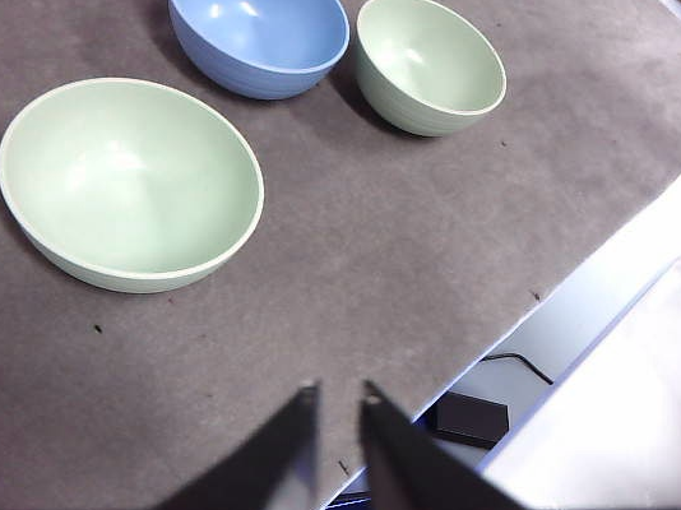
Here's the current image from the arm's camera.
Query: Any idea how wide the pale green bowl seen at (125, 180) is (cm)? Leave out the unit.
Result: 13.5
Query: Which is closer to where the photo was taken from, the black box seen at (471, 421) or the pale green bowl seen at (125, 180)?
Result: pale green bowl
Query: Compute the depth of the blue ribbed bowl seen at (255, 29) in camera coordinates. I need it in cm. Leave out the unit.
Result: 49.0
